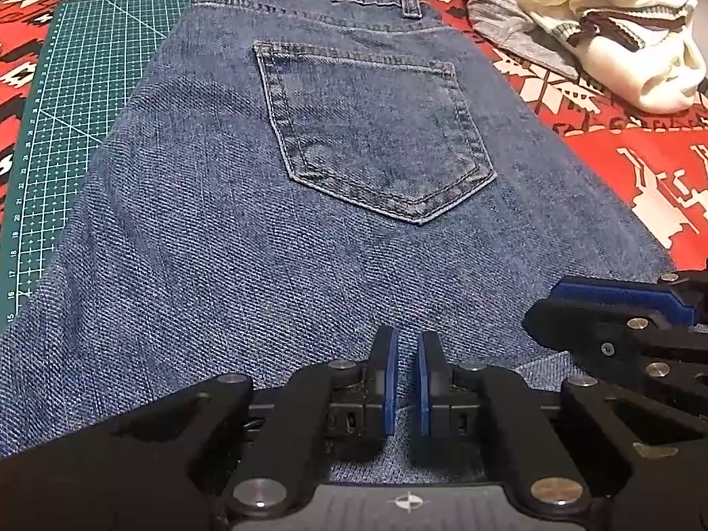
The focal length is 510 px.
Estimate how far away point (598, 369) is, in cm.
16.1
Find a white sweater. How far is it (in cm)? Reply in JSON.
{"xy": [623, 22], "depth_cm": 39.7}
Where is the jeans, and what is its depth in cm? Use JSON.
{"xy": [318, 166], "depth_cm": 21.2}
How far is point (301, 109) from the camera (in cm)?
23.4
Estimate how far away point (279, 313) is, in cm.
15.8
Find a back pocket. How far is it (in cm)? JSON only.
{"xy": [378, 132], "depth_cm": 23.9}
